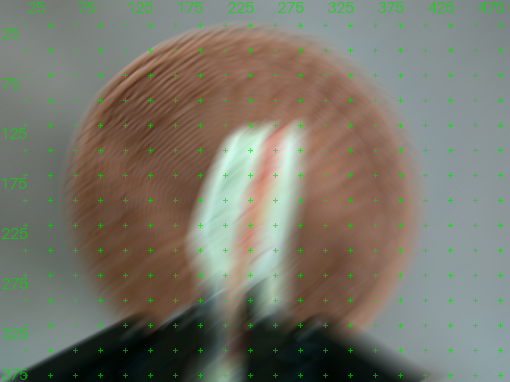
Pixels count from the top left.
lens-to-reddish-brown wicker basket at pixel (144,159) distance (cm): 30.1
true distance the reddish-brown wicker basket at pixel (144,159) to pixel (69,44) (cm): 13.2
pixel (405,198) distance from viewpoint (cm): 23.7
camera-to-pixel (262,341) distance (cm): 10.1
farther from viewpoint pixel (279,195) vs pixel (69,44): pixel (69,44)
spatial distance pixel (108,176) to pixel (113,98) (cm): 7.5
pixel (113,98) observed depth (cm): 24.9
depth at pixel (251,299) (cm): 13.5
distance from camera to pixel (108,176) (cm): 28.7
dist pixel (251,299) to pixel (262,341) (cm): 3.4
